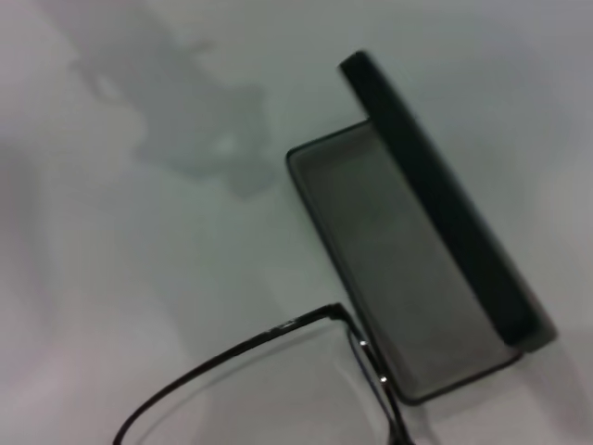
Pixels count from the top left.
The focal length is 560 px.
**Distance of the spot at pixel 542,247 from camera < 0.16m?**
Nope

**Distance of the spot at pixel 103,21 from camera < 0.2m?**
Nope

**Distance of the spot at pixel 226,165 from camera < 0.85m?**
Yep

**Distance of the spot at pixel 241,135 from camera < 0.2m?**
Nope

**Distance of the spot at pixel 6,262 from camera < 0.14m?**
Nope

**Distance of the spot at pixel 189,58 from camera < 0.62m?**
Yep

